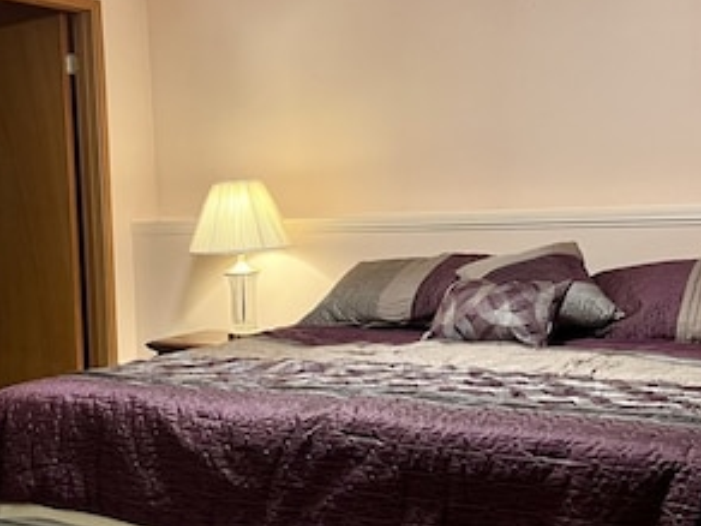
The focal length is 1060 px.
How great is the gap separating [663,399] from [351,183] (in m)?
2.26

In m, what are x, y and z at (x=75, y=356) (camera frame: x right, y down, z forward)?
(-1.20, 0.41, 4.58)

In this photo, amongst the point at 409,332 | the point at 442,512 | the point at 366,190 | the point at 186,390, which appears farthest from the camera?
the point at 366,190

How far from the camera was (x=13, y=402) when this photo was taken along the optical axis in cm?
254

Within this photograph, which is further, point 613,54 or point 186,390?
point 613,54

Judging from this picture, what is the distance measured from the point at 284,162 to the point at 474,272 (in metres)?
1.20

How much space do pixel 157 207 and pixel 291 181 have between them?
2.41 ft

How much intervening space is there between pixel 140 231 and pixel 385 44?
54.1 inches

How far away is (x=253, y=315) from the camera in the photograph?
178 inches

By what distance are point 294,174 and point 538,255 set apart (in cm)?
127

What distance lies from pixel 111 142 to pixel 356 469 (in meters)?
2.82

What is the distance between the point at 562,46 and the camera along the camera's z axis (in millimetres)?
3954

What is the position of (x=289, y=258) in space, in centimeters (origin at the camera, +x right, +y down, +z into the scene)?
(-26, -2, 445)

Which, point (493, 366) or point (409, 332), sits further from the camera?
point (409, 332)

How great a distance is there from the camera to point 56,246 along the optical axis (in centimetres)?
461

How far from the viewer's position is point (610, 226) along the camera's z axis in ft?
12.5

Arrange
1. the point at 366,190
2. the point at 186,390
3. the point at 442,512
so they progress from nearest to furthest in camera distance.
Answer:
1. the point at 442,512
2. the point at 186,390
3. the point at 366,190

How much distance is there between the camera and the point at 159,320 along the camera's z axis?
15.6 ft

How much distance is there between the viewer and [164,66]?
477 centimetres

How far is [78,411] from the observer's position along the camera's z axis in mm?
2443

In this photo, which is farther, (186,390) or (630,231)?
(630,231)

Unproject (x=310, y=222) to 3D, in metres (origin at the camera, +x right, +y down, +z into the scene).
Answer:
(-0.17, -0.17, 4.38)

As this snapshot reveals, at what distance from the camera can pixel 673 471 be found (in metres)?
1.88
